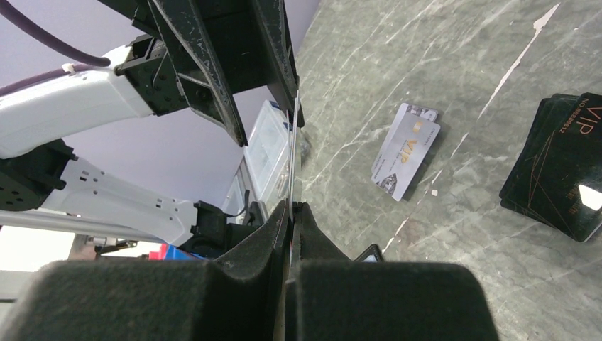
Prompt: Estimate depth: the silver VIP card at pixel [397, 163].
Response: About 32.9 centimeters.

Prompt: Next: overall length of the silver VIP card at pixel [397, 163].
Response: around 8.4 centimeters

